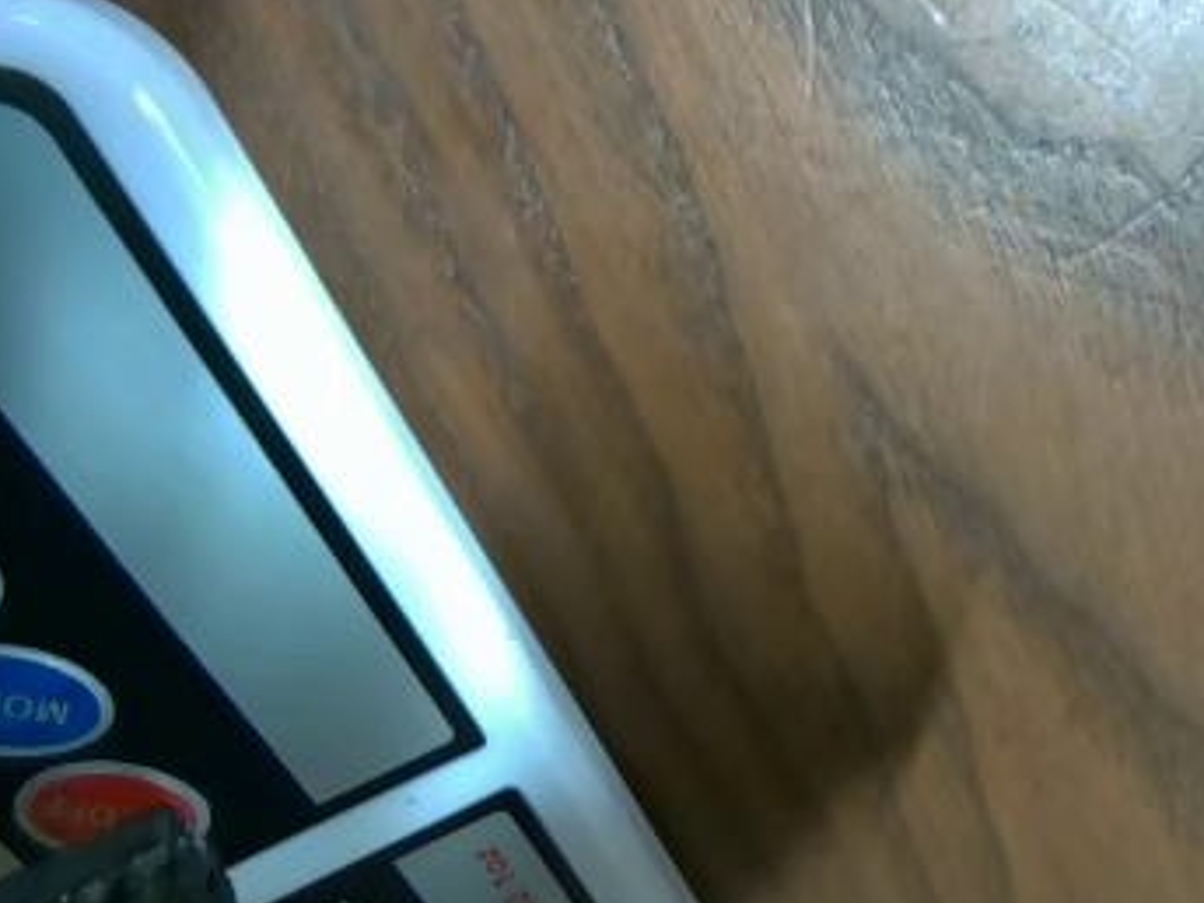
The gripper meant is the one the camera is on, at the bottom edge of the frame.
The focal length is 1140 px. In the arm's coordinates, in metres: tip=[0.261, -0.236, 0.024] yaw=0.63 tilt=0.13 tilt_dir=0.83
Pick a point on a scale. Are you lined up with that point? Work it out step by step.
Scale: at (176, 351)
Where the gripper would land: (724, 659)
Gap right in the picture ≈ -0.044 m
Gap up in the picture ≈ 0.043 m
Picture right, in the arm's axes = (cos(yaw), sin(yaw)) = (cos(0.63), sin(0.63)) = (0.808, 0.589)
Picture up, in the arm's axes = (-sin(yaw), cos(yaw)) = (-0.589, 0.808)
Move = gap right × picture right + gap up × picture up = -0.044 × (0.808, 0.589) + 0.043 × (-0.589, 0.808) = (-0.061, 0.009) m
Goal = tip + move = (0.261, -0.236) + (-0.061, 0.009) = (0.200, -0.227) m
Distance to move = √((-0.061)² + 0.009²) = 0.062 m
Lined up (within 0.02 m)? 0.062 ≥ 0.02, so no
